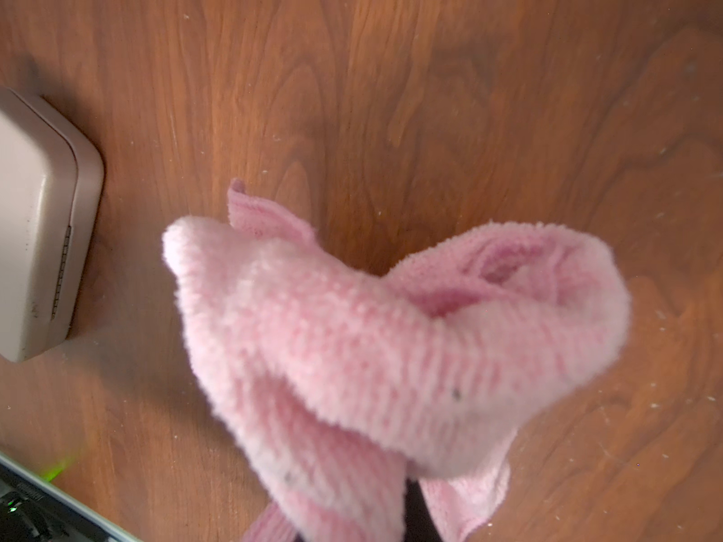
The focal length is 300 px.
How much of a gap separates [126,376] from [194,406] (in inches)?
2.36

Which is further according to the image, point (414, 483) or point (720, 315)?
point (720, 315)

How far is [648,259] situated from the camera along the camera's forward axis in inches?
4.16

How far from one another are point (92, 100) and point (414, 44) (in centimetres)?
17.5

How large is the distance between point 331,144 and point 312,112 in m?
0.015

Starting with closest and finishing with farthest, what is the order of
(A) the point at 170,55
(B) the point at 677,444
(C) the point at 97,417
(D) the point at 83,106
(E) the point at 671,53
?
(E) the point at 671,53 → (B) the point at 677,444 → (A) the point at 170,55 → (D) the point at 83,106 → (C) the point at 97,417

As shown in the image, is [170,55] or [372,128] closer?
[372,128]

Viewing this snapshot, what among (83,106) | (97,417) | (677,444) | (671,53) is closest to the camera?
(671,53)

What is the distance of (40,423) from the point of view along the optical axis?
292 mm

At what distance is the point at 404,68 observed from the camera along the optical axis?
4.58 inches

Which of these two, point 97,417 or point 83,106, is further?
point 97,417

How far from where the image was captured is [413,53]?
0.114m

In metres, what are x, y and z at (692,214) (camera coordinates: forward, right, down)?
(0.098, 0.114, -0.018)

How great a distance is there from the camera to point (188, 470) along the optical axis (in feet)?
0.773

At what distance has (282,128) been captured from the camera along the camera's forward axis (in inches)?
5.49

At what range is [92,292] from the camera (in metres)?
0.216

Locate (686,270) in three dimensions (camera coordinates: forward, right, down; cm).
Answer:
(10.3, 11.7, 0.0)

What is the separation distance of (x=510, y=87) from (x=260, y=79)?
104 millimetres

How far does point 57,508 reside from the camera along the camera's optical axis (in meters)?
0.318

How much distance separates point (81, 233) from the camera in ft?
0.636

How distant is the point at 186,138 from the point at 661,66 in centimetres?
19.6

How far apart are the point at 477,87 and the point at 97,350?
0.289 m

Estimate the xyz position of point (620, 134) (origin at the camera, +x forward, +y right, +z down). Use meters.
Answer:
(0.099, 0.089, -0.044)
